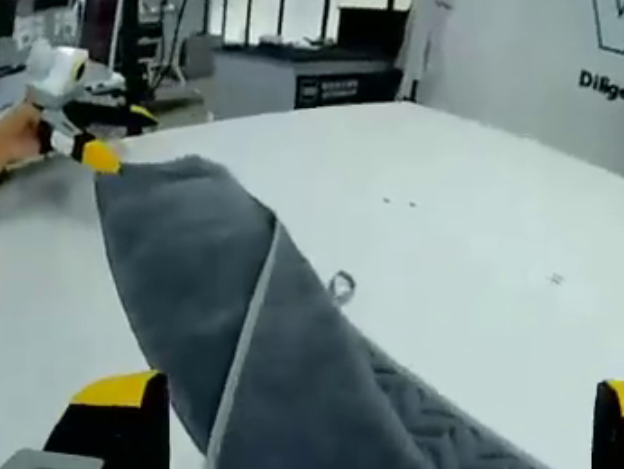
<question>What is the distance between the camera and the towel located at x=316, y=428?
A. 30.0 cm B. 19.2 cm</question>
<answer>B</answer>
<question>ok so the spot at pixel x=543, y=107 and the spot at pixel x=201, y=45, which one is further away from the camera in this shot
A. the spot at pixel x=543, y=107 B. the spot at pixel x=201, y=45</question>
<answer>B</answer>
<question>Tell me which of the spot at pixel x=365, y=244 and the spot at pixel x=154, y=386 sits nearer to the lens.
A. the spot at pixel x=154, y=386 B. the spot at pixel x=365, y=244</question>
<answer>A</answer>
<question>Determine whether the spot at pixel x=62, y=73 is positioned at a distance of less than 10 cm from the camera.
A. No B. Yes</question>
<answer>A</answer>
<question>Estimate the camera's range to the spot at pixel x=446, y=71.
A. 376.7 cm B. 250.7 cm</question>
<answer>B</answer>
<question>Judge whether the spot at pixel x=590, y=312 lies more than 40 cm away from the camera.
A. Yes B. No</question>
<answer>B</answer>
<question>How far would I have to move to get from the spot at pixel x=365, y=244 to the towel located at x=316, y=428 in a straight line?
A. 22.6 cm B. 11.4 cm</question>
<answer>A</answer>
